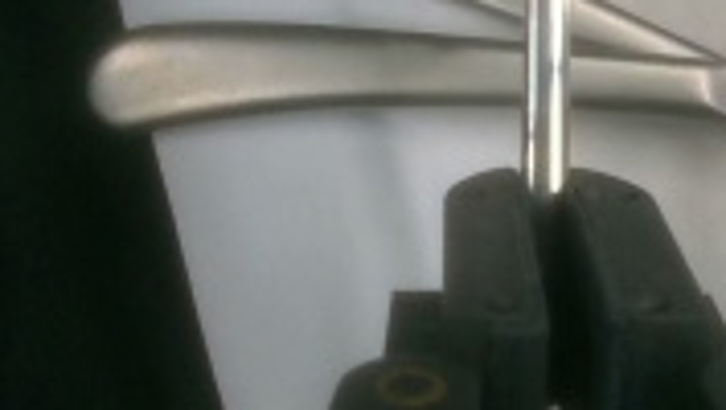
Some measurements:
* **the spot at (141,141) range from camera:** 16.2 cm
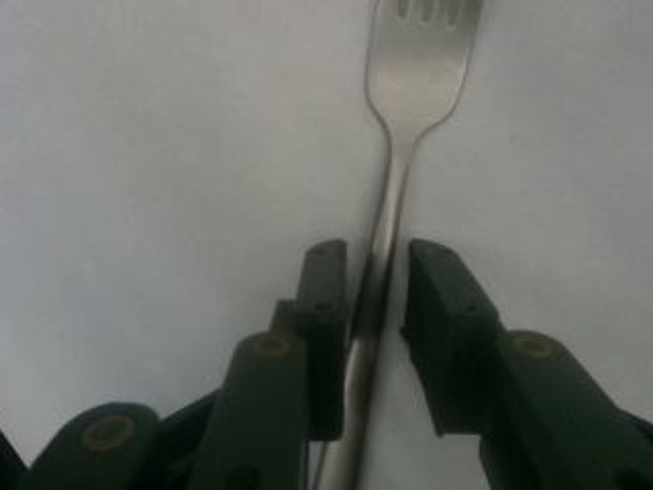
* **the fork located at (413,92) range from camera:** 10.6 cm
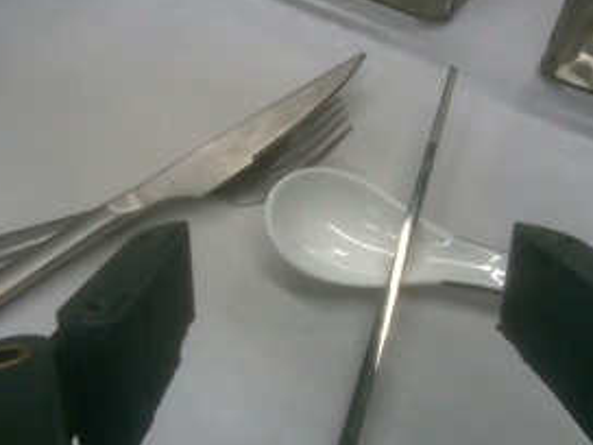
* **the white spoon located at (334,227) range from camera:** 17.2 cm
